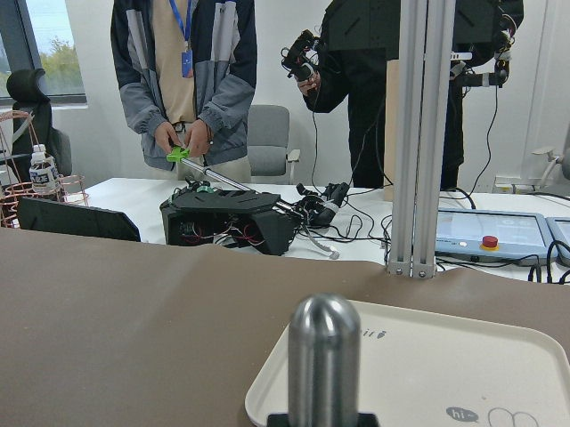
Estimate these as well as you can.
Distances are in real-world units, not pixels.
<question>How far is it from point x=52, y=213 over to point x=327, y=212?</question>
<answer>~639mm.</answer>
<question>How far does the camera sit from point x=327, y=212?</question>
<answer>~1033mm.</answer>
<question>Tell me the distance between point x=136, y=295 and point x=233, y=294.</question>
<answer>~150mm.</answer>
